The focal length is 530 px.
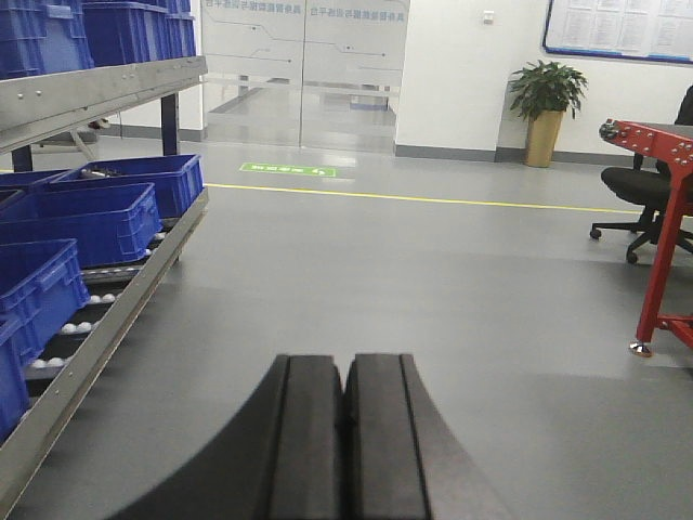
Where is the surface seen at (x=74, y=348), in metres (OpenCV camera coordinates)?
(-0.576, 0.245, 1.170)

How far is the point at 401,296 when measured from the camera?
2.266 m

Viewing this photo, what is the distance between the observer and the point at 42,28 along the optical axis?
1.041 meters

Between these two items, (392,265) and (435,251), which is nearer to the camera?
(392,265)

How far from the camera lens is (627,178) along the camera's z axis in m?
2.868

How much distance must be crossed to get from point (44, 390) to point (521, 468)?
114.0 centimetres

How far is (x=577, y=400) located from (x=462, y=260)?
110.9 cm

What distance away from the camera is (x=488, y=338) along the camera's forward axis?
1.987 metres

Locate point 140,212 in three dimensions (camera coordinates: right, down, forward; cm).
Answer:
(-60.5, -7.4, 163.9)

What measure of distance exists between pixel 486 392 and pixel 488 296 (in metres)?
0.711

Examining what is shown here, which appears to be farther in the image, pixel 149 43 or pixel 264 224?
pixel 264 224

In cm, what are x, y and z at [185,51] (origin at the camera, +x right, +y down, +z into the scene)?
(-55.9, -68.6, 197.1)

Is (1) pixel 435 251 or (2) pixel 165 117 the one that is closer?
(2) pixel 165 117

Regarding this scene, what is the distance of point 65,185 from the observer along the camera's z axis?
6.247ft

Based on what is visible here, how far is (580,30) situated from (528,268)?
11.062 feet

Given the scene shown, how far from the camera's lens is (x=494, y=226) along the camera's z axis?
324.3 centimetres

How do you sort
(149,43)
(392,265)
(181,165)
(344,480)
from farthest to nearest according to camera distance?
(392,265) > (181,165) > (149,43) > (344,480)

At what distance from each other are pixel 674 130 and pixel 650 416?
1092mm

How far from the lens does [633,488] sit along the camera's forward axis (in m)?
1.345

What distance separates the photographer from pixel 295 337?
1904mm

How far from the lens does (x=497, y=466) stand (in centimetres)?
138.7

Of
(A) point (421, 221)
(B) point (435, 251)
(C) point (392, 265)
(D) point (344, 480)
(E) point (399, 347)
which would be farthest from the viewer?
(A) point (421, 221)

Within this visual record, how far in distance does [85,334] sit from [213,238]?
155.7 cm
